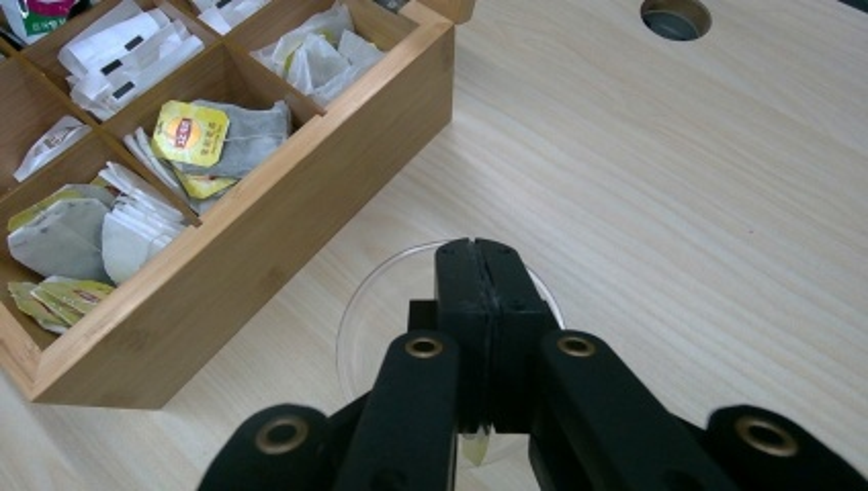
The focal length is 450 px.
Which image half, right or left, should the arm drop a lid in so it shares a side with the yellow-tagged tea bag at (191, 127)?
Left

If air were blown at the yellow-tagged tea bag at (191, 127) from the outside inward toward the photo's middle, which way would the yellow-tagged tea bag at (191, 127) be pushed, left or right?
Right

